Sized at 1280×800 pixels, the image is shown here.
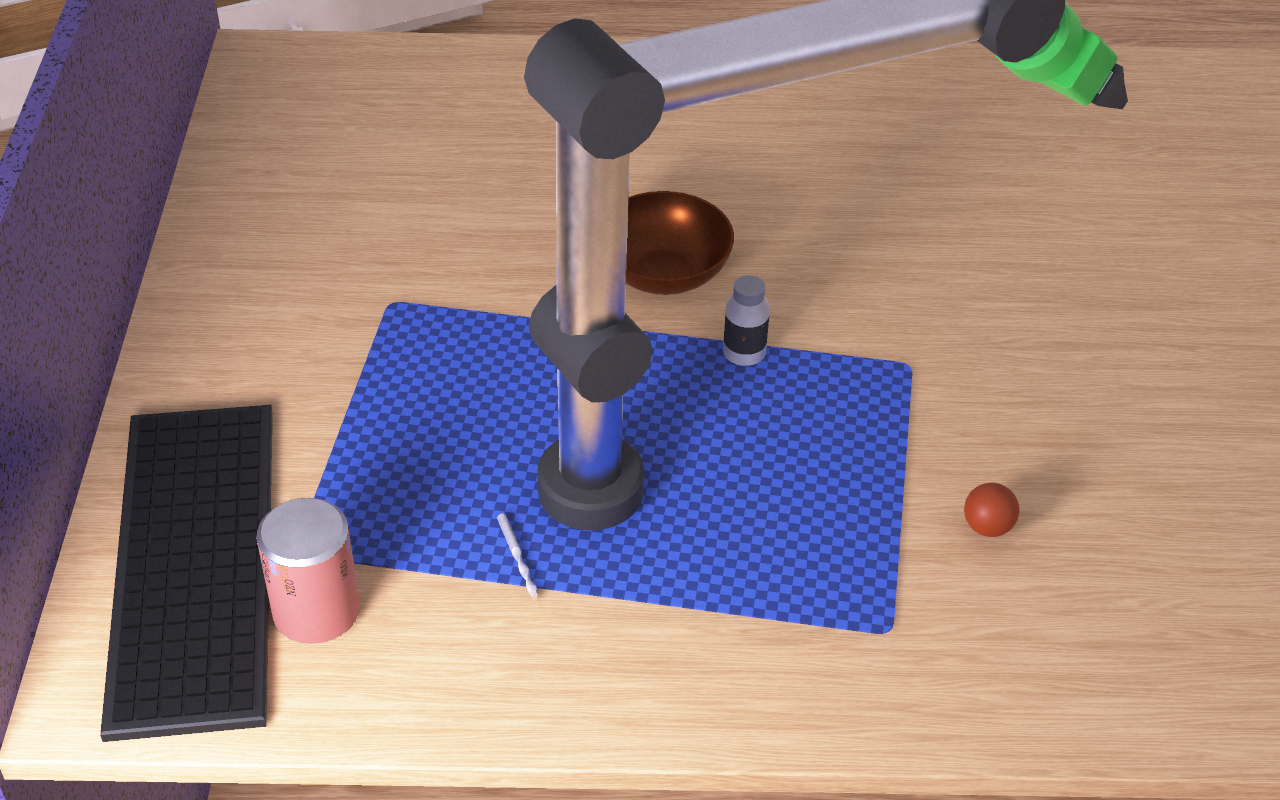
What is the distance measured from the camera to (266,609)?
60.72 inches

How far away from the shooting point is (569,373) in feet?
4.878

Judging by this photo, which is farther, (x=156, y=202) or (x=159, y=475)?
(x=156, y=202)

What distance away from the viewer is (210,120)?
2.041m

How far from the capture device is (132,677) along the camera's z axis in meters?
1.485

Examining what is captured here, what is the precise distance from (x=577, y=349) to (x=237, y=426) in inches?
15.38

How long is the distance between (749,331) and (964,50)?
615 mm

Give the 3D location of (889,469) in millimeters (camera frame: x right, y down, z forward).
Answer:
(231, 64, 1682)

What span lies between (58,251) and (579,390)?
0.481 metres

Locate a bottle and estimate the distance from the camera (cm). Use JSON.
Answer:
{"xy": [746, 322], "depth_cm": 173.4}

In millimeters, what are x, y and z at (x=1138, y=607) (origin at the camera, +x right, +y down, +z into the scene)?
(432, 180, 1576)

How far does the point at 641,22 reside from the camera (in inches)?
132.33

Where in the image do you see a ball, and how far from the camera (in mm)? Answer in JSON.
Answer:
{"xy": [991, 509], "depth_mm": 1596}

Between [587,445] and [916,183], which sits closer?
[587,445]

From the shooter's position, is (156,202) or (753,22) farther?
(156,202)

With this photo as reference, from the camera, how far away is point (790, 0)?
3421mm

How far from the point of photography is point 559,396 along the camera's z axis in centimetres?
155.4

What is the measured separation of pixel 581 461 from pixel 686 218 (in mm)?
406

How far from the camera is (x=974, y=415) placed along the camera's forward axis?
173.6cm
